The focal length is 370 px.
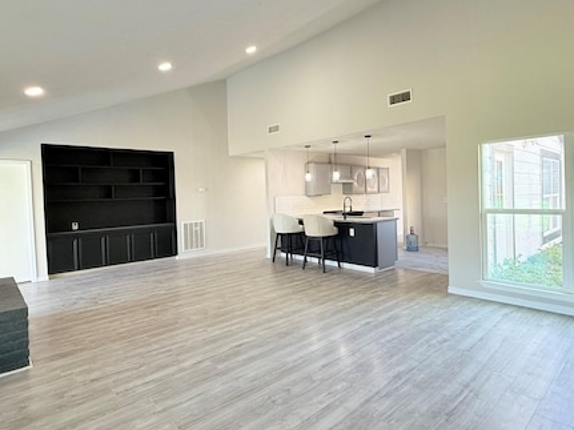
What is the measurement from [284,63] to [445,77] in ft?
10.8

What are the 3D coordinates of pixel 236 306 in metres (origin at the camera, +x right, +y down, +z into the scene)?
(-0.61, 1.12, 4.66)

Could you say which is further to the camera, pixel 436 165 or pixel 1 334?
pixel 436 165

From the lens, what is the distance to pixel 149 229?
796 centimetres

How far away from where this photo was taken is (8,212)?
6.25 m

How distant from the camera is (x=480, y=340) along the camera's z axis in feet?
11.2

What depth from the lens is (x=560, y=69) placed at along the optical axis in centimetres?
371

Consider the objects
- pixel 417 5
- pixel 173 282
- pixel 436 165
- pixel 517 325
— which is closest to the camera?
pixel 517 325

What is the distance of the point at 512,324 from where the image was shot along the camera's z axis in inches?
148

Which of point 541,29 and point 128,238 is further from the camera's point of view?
point 128,238

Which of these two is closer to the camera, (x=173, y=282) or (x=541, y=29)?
(x=541, y=29)

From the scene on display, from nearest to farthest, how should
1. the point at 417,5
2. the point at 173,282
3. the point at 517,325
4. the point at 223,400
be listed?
the point at 223,400, the point at 517,325, the point at 417,5, the point at 173,282

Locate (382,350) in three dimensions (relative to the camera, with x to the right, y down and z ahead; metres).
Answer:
(0.84, 1.17, 3.25)

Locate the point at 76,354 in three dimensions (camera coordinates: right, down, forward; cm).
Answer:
(-187, 124, 345)

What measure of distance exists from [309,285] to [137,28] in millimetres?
4000

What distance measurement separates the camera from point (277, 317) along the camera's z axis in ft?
13.8

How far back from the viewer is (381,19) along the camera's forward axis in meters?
5.22

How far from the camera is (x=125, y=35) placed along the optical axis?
2814 mm

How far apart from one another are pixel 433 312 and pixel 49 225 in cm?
658

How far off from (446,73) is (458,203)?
5.40ft

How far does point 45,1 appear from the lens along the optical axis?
6.57 ft

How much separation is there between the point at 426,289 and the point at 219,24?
13.7ft

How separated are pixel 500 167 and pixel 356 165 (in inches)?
197
